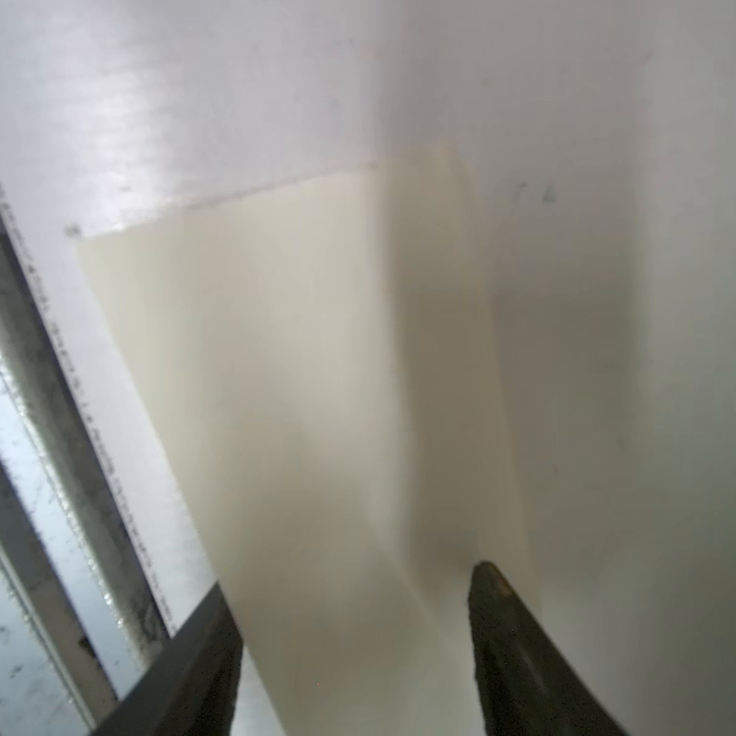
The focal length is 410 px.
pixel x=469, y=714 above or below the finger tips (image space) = below
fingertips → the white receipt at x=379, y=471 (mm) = 31
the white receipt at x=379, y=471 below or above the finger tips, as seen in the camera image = above
